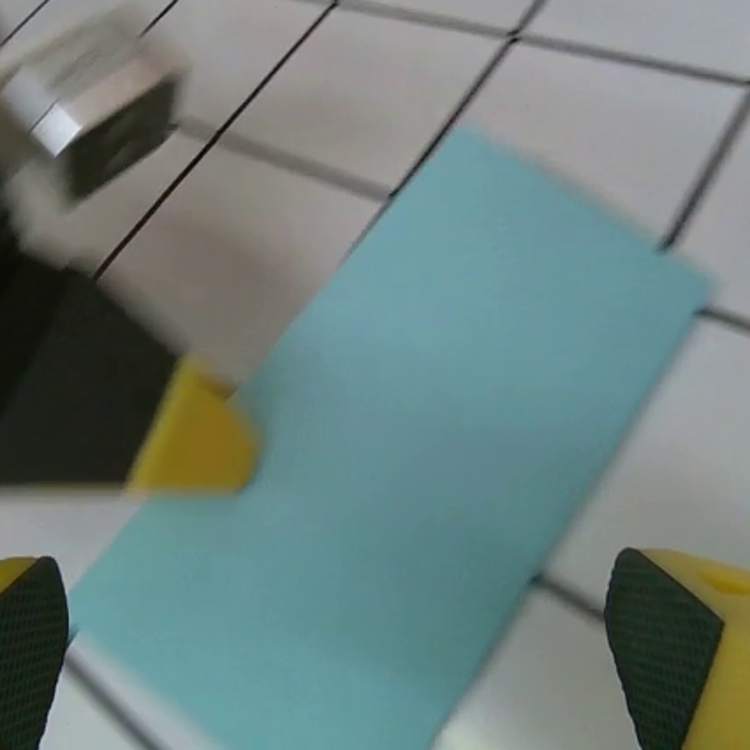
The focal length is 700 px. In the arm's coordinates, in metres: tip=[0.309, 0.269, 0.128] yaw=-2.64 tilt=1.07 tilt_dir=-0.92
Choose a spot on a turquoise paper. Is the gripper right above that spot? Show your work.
Turquoise paper: pixel (449, 398)
Going straight down, the gripper lands at: (453, 691)
Error right in the image ~ 0.009 m
Error up in the image ~ 0.083 m
Image right, in the arm's axes = (cos(yaw), sin(yaw)) = (cos(-2.64), sin(-2.64)) = (-0.877, -0.481)
Image up, in the arm's axes = (-sin(yaw), cos(yaw)) = (0.481, -0.877)
Move = error right * image right + error up * image up = 0.009 * (-0.877, -0.481) + 0.083 * (0.481, -0.877) = (0.032, -0.077) m
New position = tip + move = (0.309, 0.269) + (0.032, -0.077) = (0.341, 0.192) m
Distance to move = sqrt(0.032**2 + (-0.077)**2) = 0.083 m
Lined up (within 0.02 m)? 0.083 >= 0.02, so no
